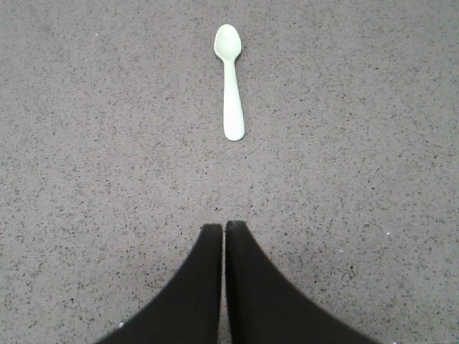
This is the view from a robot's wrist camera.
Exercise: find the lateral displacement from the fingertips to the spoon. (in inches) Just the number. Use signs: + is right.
0.5

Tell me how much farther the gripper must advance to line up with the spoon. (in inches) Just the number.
13.4

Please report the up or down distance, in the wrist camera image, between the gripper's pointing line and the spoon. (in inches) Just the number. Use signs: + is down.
-1.5

